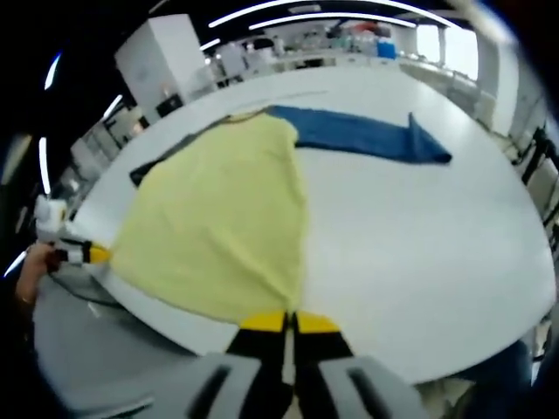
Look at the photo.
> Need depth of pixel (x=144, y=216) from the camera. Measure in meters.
around 0.257 m
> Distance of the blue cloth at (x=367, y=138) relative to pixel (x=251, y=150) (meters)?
around 0.173 m
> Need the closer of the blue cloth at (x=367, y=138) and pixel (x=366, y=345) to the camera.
pixel (x=366, y=345)
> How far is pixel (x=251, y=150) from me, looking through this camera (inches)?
around 10.4 in
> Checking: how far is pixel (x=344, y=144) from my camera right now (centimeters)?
around 22.4 cm
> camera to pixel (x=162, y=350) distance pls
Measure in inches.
around 4.9 in
